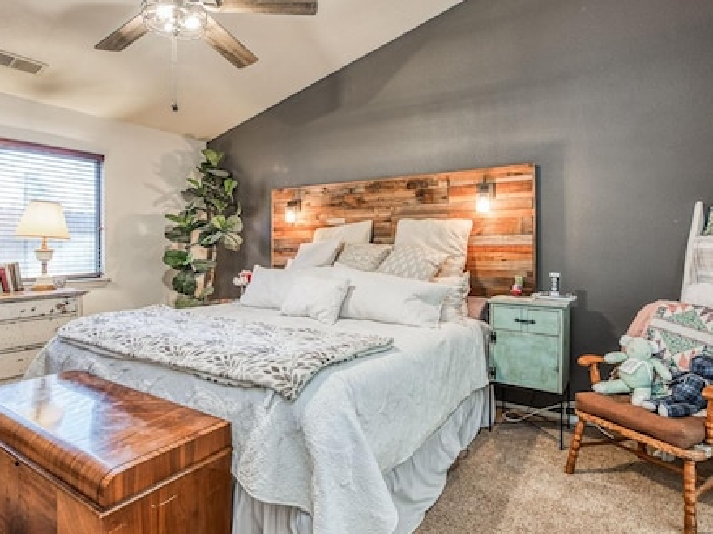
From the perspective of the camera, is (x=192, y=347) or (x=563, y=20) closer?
(x=192, y=347)

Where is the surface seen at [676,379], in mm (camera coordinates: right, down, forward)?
(1529, 543, 2393)

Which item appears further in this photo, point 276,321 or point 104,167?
point 104,167

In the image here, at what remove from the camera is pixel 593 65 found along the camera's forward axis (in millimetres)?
3151

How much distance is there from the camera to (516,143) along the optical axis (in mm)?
3414

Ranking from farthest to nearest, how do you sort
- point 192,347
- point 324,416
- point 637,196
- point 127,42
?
point 637,196, point 127,42, point 192,347, point 324,416

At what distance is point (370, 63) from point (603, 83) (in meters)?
1.78

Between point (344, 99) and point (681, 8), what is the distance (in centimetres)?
236

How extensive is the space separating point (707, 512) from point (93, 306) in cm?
444

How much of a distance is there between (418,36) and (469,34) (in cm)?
41

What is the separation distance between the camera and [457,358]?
2501 mm

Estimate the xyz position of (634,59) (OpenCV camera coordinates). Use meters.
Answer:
(1.70, -1.29, 3.04)

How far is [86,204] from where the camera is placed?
4.08 meters

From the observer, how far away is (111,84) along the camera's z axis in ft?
11.8

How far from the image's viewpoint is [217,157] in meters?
4.73

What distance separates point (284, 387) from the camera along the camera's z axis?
1.52 m

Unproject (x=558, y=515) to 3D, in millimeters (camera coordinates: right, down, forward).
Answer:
(860, 1075, 2097)

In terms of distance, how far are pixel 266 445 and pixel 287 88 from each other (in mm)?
3579

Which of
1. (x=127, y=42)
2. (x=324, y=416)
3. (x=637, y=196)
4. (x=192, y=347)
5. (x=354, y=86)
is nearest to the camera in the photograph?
(x=324, y=416)

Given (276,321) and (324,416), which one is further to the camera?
(276,321)

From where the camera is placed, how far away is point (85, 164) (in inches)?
160

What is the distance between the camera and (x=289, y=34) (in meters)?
3.49

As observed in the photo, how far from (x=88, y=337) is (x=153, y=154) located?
2896 mm
